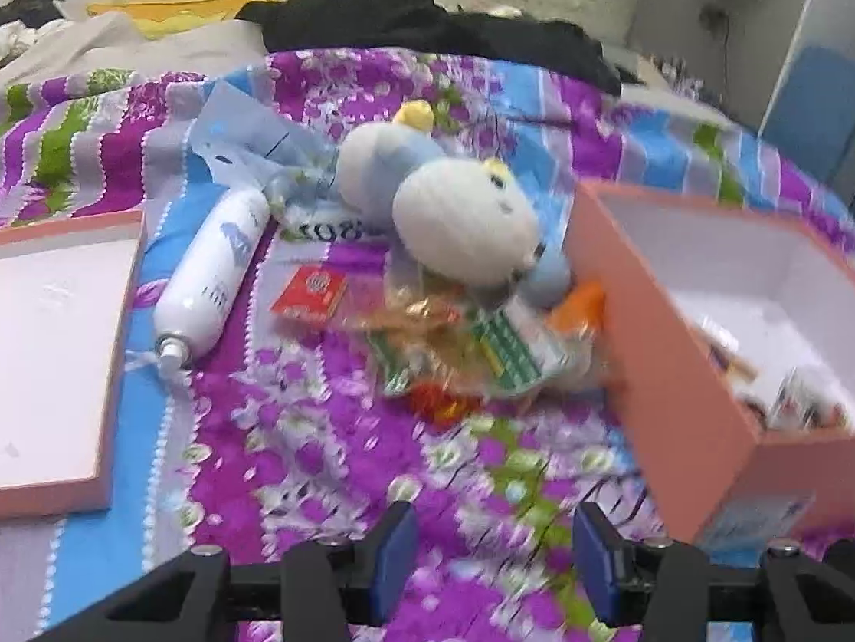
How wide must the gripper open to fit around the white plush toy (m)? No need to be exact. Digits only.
0.10
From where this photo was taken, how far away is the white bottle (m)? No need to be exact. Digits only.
0.39
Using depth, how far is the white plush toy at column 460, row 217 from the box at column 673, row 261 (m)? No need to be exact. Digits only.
0.27
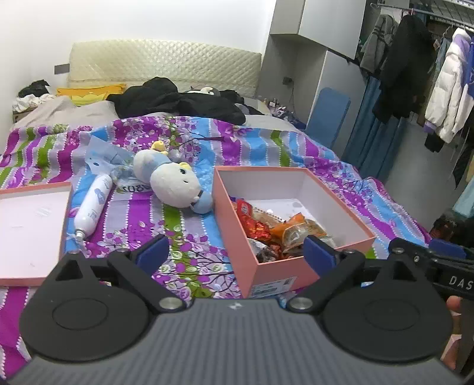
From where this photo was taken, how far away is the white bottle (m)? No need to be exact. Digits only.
0.42
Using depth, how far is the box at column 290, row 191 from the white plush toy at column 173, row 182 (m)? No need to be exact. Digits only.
0.39
